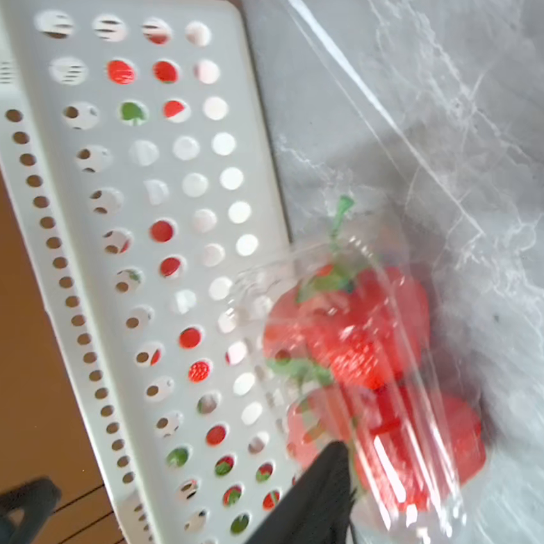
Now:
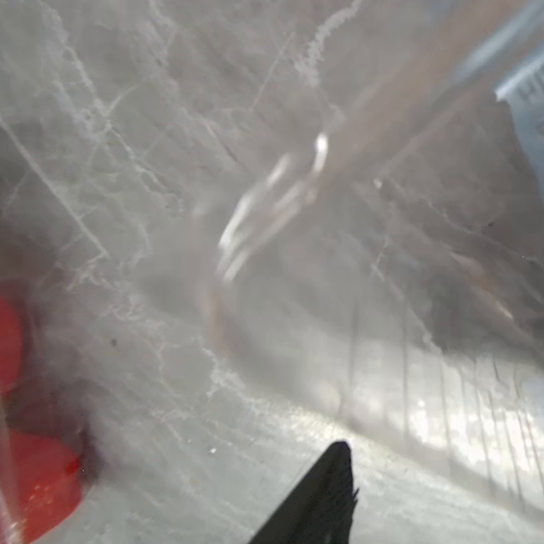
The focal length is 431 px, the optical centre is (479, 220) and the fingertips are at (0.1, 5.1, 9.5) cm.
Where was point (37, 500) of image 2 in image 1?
[459, 453]
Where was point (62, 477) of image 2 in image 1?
[473, 437]
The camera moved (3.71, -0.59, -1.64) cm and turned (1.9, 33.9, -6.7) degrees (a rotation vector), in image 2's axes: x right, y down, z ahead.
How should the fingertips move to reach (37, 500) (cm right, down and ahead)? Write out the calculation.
Match in image 1: (459, 453)
Lens distortion: small
With the camera's turn undone = (459, 453) rotated by (-1.9, -33.9, 6.7) degrees = (114, 516)
Parallax in x = 114 - 37 = 77 px
Pixels from centre = 114 - 479 = -365 px
Depth = (focal length · move right - pixels from centre · move ahead) / parallax = (431 · 3.71 - (-365) · (-1.64)) / 77 = (1599.01 - 598.6) / 77 = 1000.41 / 77 = 13.0 cm
Right of the camera ≈ -13.4 cm
Down from the camera ≈ 7.9 cm
From the fingertips = (right, down, depth) - fingertips = (-13.4, 7.9, 13.0) - (0.1, 5.1, 9.5) = (-13.5, 2.8, 3.5) cm
Is that point where the fingertips would close? no
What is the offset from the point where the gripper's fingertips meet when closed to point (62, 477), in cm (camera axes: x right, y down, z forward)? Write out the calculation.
Match in image 1: (473, 437)
Lens distortion: small
With the camera's turn undone = (473, 437) rotated by (-1.9, -33.9, 6.7) degrees = (140, 491)
Parallax in x = 140 - 62 = 78 px
Pixels from centre = 140 - 479 = -339 px
Depth = (focal length · move right - pixels from centre · move ahead) / parallax = (431 · 3.71 - (-339) · (-1.64)) / 78 = (1599.01 - 555.96) / 78 = 1043.05 / 78 = 13.4 cm
Right of the camera ≈ -13.0 cm
Down from the camera ≈ 7.5 cm
From the fingertips = (right, down, depth) - fingertips = (-13.0, 7.5, 13.4) - (0.1, 5.1, 9.5) = (-13.1, 2.4, 3.9) cm
Is that point where the fingertips would close? no
